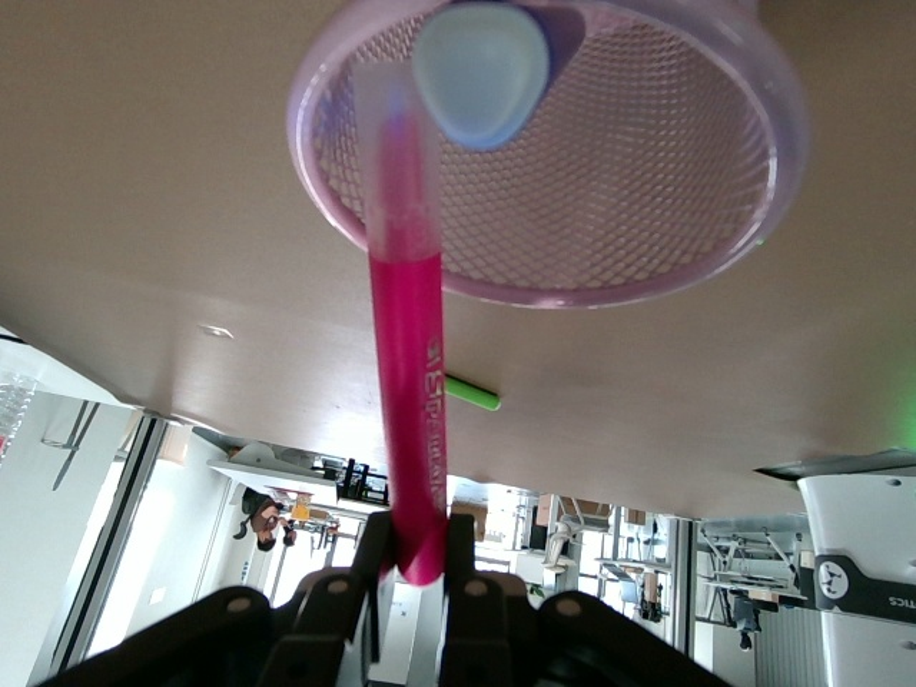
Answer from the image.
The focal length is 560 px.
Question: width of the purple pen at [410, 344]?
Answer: 1.3 centimetres.

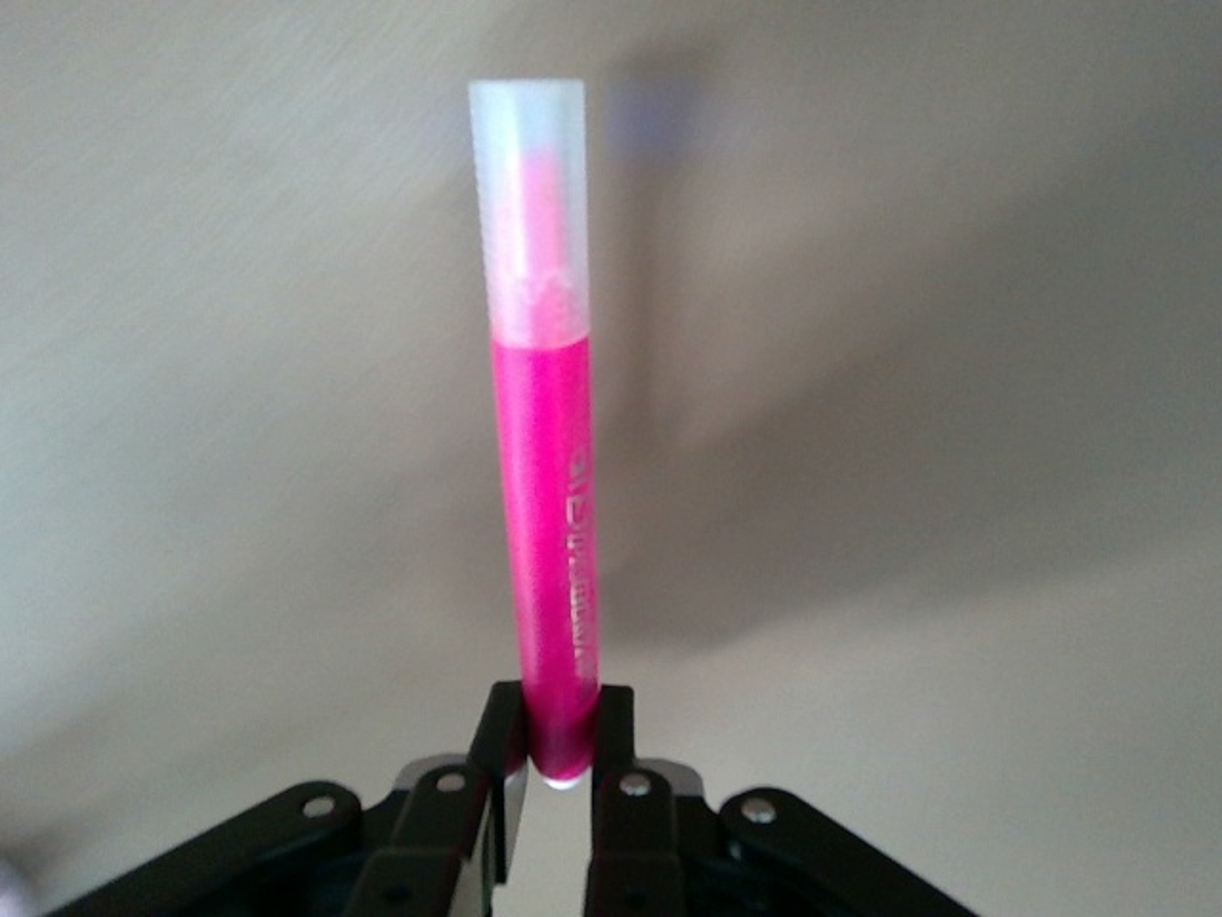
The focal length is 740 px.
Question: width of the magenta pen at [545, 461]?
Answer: 1.5 centimetres.

